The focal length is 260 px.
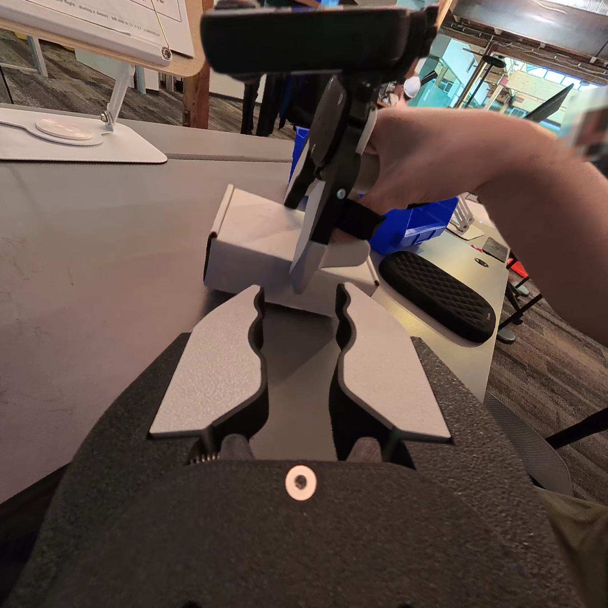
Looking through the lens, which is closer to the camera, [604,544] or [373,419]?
[373,419]

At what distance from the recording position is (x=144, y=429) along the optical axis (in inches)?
2.43

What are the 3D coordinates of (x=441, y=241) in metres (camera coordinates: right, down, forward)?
(0.332, -0.152, 0.616)

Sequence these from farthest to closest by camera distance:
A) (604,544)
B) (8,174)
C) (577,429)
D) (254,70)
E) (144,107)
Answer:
(144,107) → (577,429) → (8,174) → (604,544) → (254,70)

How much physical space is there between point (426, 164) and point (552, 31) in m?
6.868

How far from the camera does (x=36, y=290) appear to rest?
0.641 ft

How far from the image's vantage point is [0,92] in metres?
1.967

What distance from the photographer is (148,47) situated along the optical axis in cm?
30.7

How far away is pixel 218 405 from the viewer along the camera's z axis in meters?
0.068

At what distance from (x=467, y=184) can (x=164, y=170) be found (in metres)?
0.423

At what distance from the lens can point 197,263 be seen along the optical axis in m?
0.275

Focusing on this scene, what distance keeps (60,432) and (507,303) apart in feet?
9.236

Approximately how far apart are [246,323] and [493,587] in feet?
0.281

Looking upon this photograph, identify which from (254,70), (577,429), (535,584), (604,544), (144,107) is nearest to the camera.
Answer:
(535,584)

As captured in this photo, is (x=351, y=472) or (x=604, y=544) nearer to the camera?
(x=351, y=472)

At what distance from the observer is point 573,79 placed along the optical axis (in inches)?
175.37

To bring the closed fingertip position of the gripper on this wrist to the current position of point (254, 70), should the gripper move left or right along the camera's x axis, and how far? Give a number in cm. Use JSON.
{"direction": "left", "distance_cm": 2.7}

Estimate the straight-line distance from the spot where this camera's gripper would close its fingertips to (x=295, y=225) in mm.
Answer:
137

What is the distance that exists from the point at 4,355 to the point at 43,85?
3762mm

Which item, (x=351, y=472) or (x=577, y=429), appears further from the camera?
(x=577, y=429)

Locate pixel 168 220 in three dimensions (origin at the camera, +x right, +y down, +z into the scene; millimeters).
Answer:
(-167, -104, 315)

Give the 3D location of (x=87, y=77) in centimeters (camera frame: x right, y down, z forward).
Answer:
(-250.4, -262.5, 295.2)

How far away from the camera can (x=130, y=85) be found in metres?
3.245

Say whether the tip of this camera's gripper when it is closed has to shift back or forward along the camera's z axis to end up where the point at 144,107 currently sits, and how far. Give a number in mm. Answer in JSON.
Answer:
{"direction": "forward", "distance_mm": 2727}

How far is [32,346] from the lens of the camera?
16.8 centimetres

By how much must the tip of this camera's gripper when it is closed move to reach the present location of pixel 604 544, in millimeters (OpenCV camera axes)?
(232, 194, 52)

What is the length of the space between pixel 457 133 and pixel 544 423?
5.882 ft
